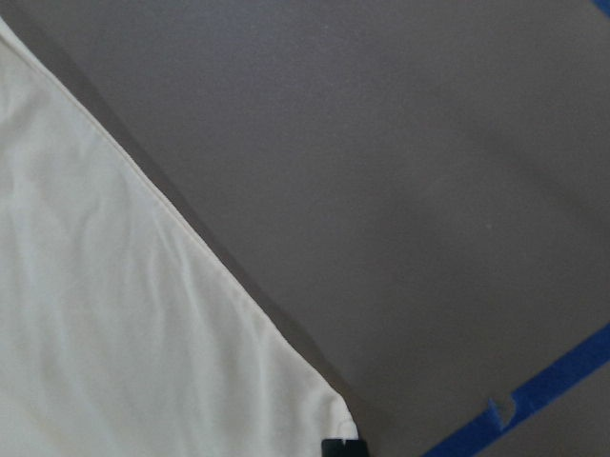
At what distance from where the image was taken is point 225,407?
17.4 centimetres

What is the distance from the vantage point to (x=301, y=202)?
17.7 cm

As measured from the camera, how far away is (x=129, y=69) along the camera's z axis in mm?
196

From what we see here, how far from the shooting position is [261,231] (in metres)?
0.18

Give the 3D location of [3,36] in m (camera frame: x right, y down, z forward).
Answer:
(-0.143, -0.090, 0.206)

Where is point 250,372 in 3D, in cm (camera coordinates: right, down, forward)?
(-2.2, 5.7, 17.3)

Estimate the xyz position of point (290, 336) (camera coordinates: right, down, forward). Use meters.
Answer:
(-0.006, 0.043, 0.173)

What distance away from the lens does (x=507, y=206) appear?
164 mm

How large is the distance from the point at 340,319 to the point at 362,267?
0.02m

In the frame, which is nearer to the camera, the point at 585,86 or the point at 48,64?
the point at 585,86

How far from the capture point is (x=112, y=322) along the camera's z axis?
0.606 ft

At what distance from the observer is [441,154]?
17.0cm

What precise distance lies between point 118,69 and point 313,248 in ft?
0.39

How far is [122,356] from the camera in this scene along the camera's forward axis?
183 mm

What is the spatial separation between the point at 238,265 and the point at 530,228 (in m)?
0.11

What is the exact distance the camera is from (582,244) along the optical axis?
15.8cm

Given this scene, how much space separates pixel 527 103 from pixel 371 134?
59 millimetres

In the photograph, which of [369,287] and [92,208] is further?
[92,208]

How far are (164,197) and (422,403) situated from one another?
0.430ft

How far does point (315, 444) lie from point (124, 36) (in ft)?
0.63

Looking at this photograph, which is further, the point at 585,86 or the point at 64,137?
the point at 64,137
